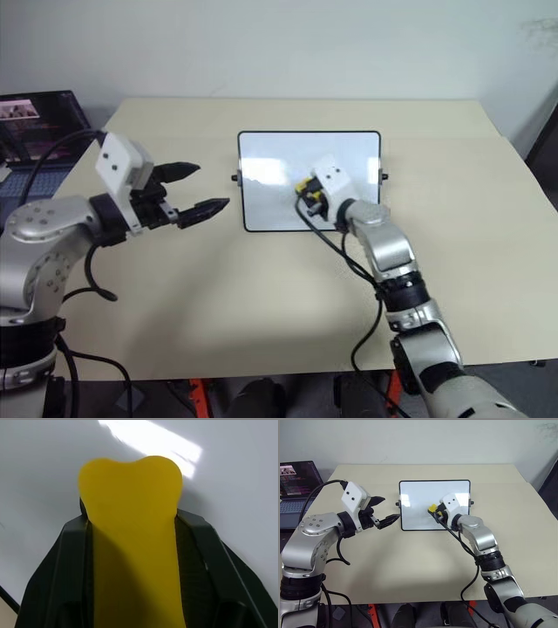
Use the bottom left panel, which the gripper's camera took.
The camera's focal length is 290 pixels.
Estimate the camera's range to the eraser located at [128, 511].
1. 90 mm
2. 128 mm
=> 1.
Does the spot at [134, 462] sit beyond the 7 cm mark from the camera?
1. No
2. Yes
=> 2.
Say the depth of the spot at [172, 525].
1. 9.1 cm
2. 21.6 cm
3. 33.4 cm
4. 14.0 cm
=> 1.
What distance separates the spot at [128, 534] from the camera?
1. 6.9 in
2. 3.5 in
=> 2.
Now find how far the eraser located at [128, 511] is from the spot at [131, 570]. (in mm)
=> 18 mm.
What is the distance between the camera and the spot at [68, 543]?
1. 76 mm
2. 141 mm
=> 1.
